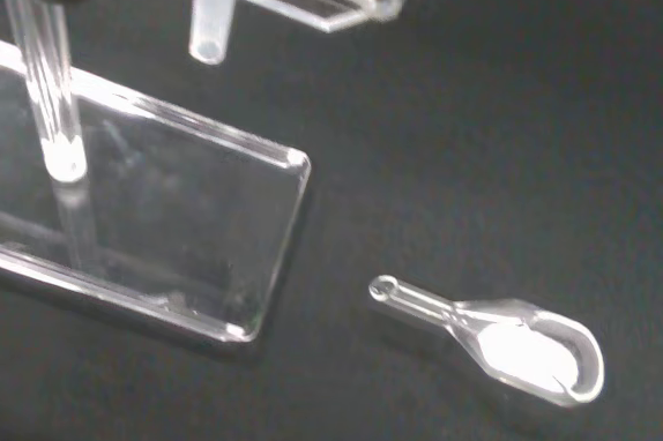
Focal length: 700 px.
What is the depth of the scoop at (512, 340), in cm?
30.0
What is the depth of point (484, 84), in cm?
37.5
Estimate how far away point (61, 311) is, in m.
0.284
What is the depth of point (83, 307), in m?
0.286
